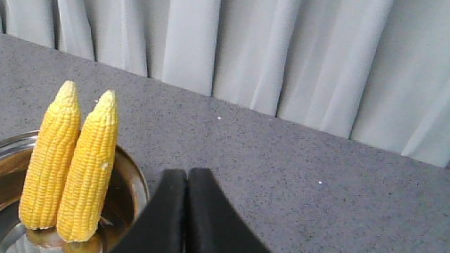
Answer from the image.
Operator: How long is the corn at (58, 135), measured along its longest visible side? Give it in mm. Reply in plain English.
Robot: At its longest, the corn at (58, 135) measures roughly 177mm.
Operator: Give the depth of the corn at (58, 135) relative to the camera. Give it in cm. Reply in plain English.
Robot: The z-distance from the camera to the corn at (58, 135) is 49.5cm.
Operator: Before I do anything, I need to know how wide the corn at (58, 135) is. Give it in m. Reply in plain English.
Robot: The corn at (58, 135) is roughly 0.043m across.
